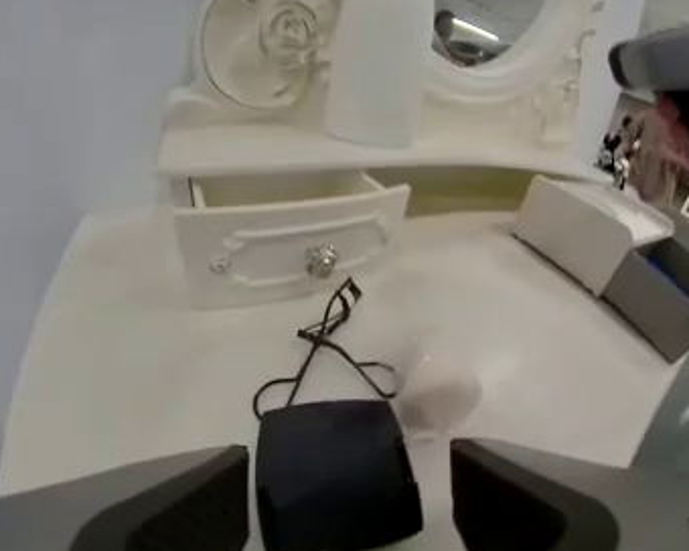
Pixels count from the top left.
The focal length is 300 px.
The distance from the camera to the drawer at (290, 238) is 19 centimeters.
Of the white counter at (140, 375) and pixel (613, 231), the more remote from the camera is pixel (613, 231).
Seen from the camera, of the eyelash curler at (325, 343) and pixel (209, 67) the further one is pixel (209, 67).
